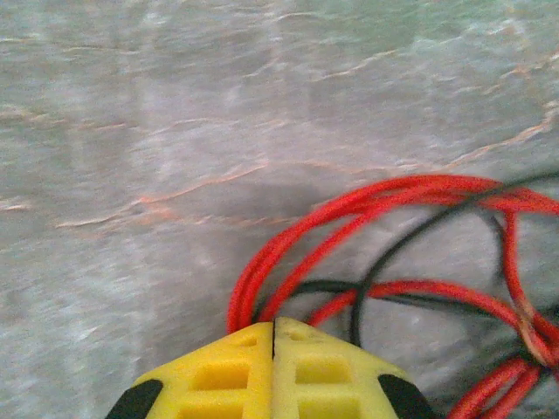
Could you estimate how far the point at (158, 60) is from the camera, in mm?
Looks like 102 mm.
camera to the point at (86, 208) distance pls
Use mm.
101 mm from the camera.
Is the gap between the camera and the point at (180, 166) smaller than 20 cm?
yes
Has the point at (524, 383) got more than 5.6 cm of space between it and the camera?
yes
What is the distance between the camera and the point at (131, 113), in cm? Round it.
It's about 10 cm away.
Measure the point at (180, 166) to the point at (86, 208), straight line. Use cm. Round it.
They're about 3 cm apart.
